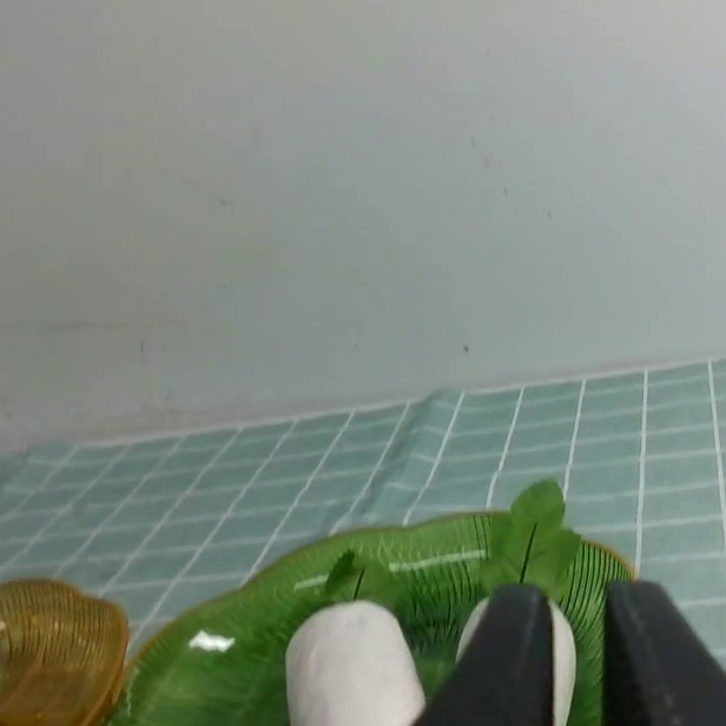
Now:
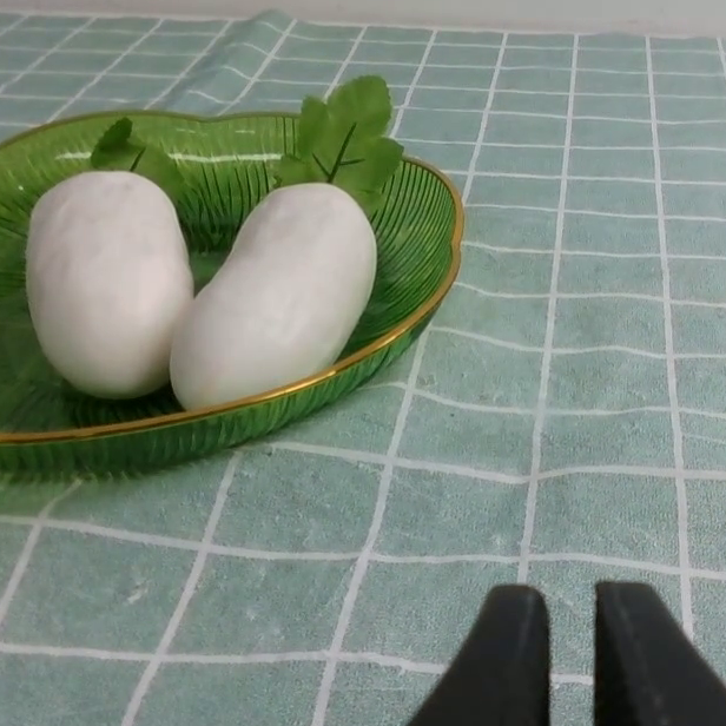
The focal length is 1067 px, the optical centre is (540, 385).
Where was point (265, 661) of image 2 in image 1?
out of view
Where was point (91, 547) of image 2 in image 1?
out of view
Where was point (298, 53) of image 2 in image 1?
[470, 426]
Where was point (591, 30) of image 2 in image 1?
[721, 354]
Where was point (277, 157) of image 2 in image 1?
[474, 555]
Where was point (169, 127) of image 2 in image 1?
[383, 541]
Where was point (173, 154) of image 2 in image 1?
[389, 565]
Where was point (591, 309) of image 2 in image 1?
out of view
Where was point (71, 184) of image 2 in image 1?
[315, 624]
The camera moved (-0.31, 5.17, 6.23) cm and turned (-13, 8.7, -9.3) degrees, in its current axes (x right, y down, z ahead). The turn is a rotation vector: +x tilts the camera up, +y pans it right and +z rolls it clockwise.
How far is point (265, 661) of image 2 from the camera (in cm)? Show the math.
Same point in image 1: out of view, so can't triangulate
Depth by eye ≈ 28.9 cm
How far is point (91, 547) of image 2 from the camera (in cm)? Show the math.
Same point in image 1: out of view, so can't triangulate
Depth by eye ≈ 32.2 cm
